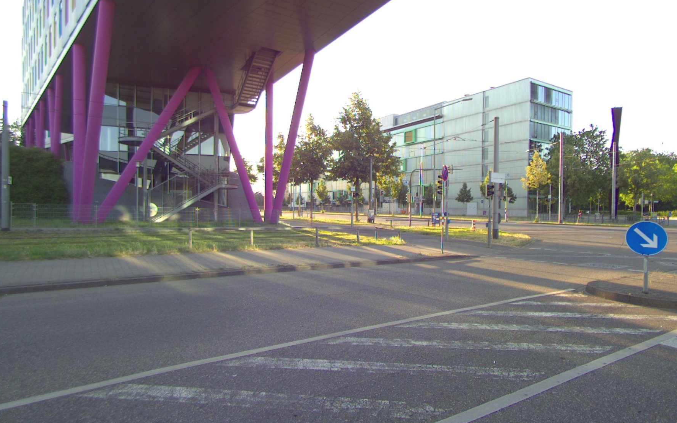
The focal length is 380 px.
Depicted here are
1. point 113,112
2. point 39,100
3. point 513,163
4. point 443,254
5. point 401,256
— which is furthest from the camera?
point 513,163

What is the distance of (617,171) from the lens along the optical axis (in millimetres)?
53401

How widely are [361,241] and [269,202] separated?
1847 centimetres

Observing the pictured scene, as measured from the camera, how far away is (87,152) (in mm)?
22851

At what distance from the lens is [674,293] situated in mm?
6480

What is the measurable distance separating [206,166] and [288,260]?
2439 centimetres

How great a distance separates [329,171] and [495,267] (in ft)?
127

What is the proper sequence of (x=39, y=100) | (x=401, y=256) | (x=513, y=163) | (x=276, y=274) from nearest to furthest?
1. (x=276, y=274)
2. (x=401, y=256)
3. (x=39, y=100)
4. (x=513, y=163)

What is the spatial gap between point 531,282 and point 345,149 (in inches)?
1431

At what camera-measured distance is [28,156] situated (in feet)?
101

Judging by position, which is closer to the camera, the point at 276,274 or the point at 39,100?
the point at 276,274

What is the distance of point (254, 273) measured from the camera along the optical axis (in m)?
9.24

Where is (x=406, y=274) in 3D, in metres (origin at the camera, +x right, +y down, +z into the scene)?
(1.64, 1.46, 9.06)

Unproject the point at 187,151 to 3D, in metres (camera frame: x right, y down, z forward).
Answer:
(-13.99, -5.33, 34.72)

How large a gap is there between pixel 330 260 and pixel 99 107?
19.3m

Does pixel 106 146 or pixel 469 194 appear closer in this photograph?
pixel 106 146

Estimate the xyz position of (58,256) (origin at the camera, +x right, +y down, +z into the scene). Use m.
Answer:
(-7.54, 1.16, 10.07)

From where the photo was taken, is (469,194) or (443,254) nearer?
(443,254)

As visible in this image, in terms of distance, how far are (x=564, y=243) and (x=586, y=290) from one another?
40.6 feet

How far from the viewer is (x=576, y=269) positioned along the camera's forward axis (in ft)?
33.1

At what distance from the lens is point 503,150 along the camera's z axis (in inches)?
3076

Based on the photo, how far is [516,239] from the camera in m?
19.0

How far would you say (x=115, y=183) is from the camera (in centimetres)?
2667
